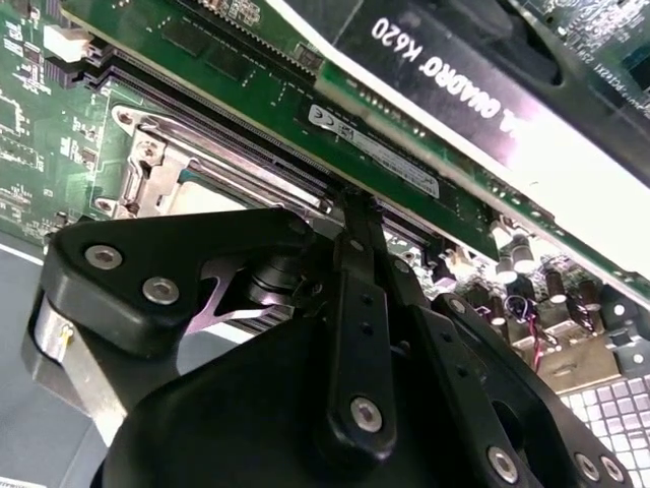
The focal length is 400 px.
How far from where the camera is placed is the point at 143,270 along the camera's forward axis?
7.5cm

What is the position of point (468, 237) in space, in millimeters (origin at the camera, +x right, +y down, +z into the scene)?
(45, -1, 124)

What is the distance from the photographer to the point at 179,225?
91 mm

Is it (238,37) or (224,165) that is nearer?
(238,37)

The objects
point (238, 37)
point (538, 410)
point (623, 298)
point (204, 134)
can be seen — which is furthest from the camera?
point (623, 298)

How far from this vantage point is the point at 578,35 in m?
0.103

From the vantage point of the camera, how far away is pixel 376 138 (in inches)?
4.94

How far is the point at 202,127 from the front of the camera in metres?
0.139

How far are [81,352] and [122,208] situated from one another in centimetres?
12.0

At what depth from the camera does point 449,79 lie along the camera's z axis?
0.049m

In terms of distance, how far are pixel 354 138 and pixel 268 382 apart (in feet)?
0.249

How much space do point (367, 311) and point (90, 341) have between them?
5.3 cm

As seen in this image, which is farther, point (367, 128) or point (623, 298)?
point (623, 298)

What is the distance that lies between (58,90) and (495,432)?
0.168 metres

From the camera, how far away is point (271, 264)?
0.348 ft

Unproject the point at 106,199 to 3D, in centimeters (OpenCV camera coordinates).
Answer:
(-9.7, -1.9, 17.9)

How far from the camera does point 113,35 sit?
90mm

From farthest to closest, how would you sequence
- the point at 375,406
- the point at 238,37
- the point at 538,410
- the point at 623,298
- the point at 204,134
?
the point at 623,298
the point at 204,134
the point at 238,37
the point at 538,410
the point at 375,406

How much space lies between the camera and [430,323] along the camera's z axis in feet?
0.301

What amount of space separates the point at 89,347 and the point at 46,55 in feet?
0.374

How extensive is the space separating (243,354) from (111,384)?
22mm

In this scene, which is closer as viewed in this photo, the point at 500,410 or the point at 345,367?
the point at 345,367

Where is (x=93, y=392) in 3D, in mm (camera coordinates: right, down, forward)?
(-40, 26, 70)
